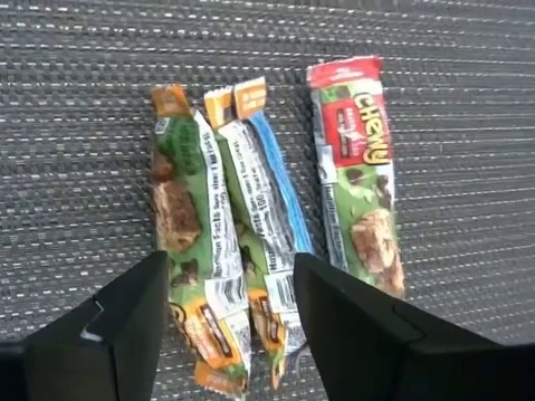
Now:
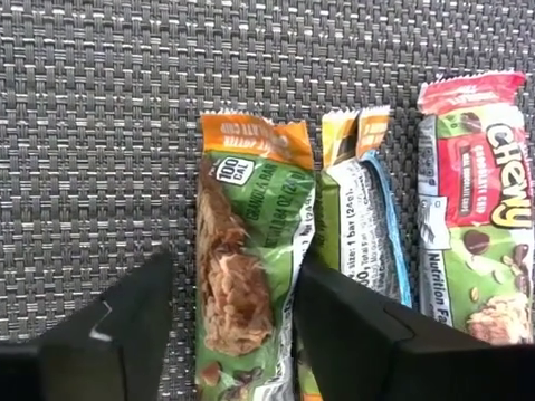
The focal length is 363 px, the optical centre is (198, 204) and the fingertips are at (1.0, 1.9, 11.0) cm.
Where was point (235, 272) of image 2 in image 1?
[170, 194]
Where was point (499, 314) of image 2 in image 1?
[370, 224]
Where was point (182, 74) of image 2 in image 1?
[140, 66]
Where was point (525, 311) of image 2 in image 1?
[386, 220]
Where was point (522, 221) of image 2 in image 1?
[382, 159]
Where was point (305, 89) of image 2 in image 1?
[228, 74]
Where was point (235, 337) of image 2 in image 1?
[176, 239]
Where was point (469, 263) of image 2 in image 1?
[350, 191]
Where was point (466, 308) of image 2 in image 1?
[348, 222]
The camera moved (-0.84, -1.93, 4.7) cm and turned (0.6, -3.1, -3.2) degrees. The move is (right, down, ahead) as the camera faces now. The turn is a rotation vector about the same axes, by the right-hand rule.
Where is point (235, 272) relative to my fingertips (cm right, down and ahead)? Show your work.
Same point in image 1: (170, 194)
Lens distortion: small
Corrected for the turn = (170, 194) rotated by (-0.6, 3.1, 3.2) degrees = (190, 197)
Shift in y = 197 - 272 = -75 px
Pixels from centre = 197 - 204 = -7 px
Depth = (focal length × move down - pixels from centre × move ahead) / shift = (363 × (-1.93) - (-7) × 4.7) / (-75) = (-700.59 - (-32.9)) / (-75) = -667.69 / (-75) = 8.9 cm
Right of the camera = (x - centre x) × depth / focal length = (235 - 198) × 8.9 / 363 = 0.9 cm
Down from the camera = (y - centre y) × depth / focal length = (272 - 204) × 8.9 / 363 = 1.7 cm
Offset = (right, down, depth) - fingertips = (0.9, 1.7, 8.9) - (1.0, 1.9, 11.0) = (-0.1, -0.2, -2.1) cm
Would closing now pinch that exact spot? yes
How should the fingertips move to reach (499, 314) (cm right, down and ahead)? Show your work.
Same point in image 1: (370, 224)
Lens distortion: small
Corrected for the turn = (370, 224) rotated by (-0.6, 3.1, 3.2) degrees = (393, 239)
Shift in x = 393 - 499 = -106 px
Pixels from centre = 393 - 198 = 195 px
Depth = (focal length × move right - pixels from centre × move ahead) / shift = (363 × (-0.84) - 195 × 4.7) / (-106) = (-304.92 - 916.5) / (-106) = -1221.42 / (-106) = 11.5 cm
Right of the camera ≈ 9.7 cm
Down from the camera ≈ 3.5 cm
Offset = (right, down, depth) - fingertips = (9.7, 3.5, 11.5) - (1.0, 1.9, 11.0) = (8.7, 1.6, 0.5) cm
Would closing now pinch that exact spot? no
